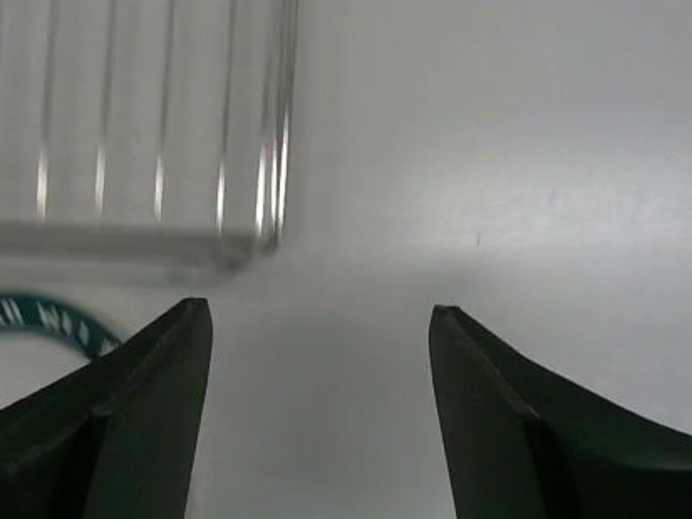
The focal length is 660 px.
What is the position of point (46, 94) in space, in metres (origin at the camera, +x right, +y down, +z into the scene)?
(-0.152, -0.084, 0.324)

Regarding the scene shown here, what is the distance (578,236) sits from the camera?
0.29 m

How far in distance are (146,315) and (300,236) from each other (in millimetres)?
85

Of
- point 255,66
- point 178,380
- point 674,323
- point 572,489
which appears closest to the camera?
point 572,489

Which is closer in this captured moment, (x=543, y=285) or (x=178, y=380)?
(x=178, y=380)

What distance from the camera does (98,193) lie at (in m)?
0.32

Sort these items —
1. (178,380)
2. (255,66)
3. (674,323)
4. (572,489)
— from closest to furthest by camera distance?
(572,489) → (178,380) → (674,323) → (255,66)

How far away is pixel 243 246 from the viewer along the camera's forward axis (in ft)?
1.02

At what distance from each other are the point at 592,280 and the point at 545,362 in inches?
1.61

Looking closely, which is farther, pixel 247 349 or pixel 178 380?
pixel 247 349

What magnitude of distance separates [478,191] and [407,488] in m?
0.14

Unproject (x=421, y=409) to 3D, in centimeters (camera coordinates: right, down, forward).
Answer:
(3.3, 6.7, 29.9)

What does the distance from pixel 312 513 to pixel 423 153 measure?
172 millimetres

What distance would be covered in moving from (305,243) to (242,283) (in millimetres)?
36

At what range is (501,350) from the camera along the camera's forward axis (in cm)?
11.4

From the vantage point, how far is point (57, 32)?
32.5 centimetres

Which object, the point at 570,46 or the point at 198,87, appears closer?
the point at 570,46

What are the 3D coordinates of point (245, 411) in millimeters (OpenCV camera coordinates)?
(-47, 71, 311)

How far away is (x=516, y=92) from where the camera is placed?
0.29m

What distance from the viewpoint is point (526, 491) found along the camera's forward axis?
0.272 feet

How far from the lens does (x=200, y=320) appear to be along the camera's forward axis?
14.0cm

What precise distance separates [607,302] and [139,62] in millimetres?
246

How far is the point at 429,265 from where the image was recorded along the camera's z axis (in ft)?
0.98
